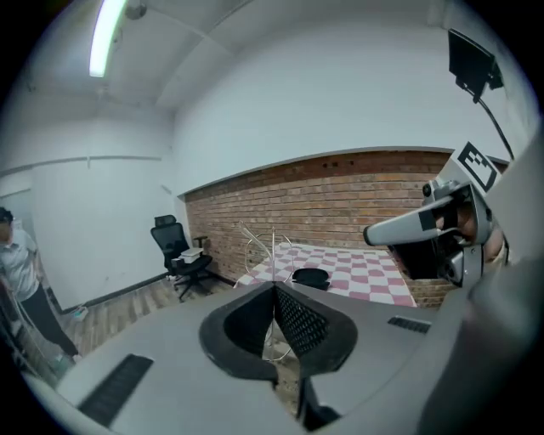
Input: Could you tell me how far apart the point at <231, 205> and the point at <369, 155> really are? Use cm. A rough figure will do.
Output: ~137 cm.
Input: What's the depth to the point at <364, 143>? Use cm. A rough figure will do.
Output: ~61 cm.
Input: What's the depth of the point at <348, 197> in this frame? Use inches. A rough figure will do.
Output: ~33 in.
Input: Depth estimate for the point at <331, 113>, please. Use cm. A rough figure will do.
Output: ~66 cm.
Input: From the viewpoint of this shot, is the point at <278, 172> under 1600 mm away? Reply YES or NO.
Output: YES.
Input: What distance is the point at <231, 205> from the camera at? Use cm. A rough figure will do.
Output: ~143 cm.
